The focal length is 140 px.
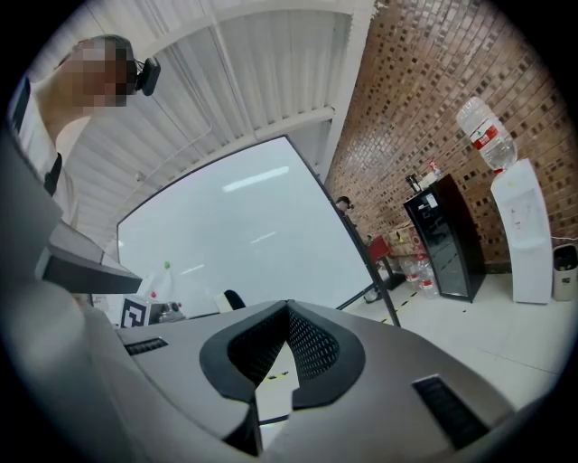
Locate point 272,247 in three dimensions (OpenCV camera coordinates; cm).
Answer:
(-6.0, 7.4, 55.5)

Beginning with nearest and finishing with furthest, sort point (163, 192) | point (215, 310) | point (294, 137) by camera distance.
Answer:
1. point (215, 310)
2. point (163, 192)
3. point (294, 137)

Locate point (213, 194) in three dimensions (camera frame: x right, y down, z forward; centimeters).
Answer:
(-35.2, -16.6, 60.2)

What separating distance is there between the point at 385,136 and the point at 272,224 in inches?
74.62

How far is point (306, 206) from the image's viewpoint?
61.0 cm

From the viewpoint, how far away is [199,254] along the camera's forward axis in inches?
20.72

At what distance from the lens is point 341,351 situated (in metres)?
0.054

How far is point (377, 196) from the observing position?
2.006 m

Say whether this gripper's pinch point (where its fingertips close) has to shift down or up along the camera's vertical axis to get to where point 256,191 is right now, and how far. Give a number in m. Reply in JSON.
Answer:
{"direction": "up", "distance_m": 0.230}

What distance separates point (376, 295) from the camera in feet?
5.418

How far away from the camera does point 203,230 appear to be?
1.823ft

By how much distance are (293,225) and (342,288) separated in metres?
0.340

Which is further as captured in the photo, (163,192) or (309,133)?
(309,133)

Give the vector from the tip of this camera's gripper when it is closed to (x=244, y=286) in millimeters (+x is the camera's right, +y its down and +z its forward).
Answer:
(-162, 173, 400)

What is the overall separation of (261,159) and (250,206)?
0.274m

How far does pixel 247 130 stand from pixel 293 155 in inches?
68.34

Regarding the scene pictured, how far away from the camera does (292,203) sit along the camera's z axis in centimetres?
61.0

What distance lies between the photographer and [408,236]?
122.0 centimetres

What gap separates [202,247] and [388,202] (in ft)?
7.859

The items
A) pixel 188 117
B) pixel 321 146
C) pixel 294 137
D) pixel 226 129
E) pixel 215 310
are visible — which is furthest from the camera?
pixel 321 146

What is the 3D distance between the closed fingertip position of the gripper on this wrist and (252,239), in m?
0.472

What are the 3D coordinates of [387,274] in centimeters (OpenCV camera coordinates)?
(190.7, 85.3, 216.9)

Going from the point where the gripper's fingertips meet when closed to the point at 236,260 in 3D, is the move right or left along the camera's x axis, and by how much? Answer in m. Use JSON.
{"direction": "left", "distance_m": 0.199}

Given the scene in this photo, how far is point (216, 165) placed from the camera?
646mm

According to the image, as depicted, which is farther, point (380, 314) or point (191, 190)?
point (380, 314)

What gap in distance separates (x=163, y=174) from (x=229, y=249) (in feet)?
7.131

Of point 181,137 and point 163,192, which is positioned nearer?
point 163,192
